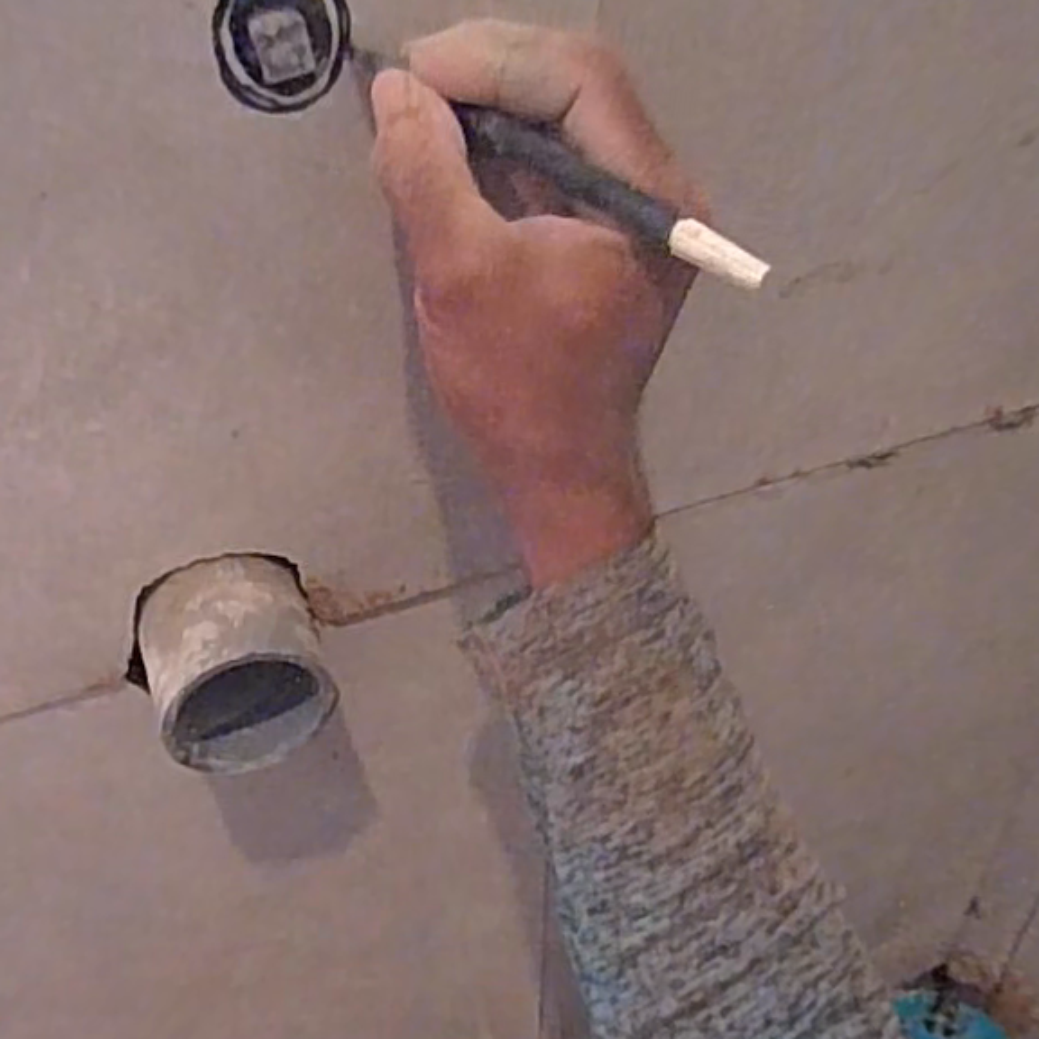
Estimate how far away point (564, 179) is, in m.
0.267
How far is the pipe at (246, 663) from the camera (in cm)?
37.5
